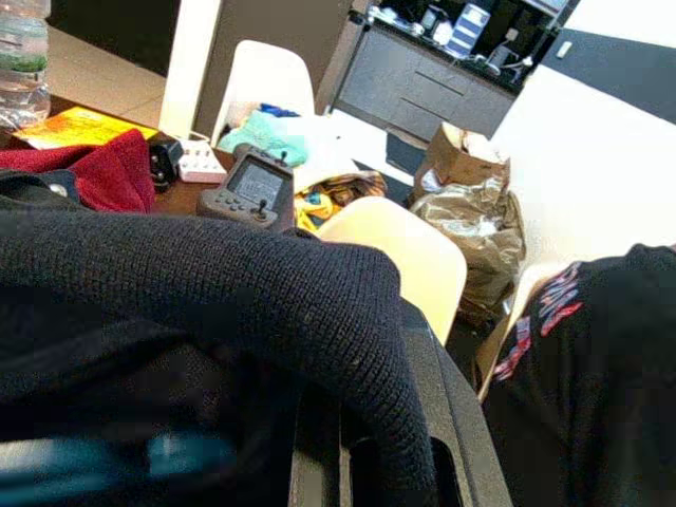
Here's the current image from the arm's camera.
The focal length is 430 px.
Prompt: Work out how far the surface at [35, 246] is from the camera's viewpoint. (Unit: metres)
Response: 0.07 m

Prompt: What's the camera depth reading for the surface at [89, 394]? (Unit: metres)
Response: 0.10 m

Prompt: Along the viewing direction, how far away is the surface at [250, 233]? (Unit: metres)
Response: 0.07 m

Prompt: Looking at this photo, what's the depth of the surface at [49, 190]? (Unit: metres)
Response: 0.25 m

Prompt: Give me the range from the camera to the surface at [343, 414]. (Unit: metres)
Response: 0.07 m

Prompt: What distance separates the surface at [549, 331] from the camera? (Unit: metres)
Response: 0.56 m

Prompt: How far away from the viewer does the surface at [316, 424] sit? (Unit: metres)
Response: 0.07 m

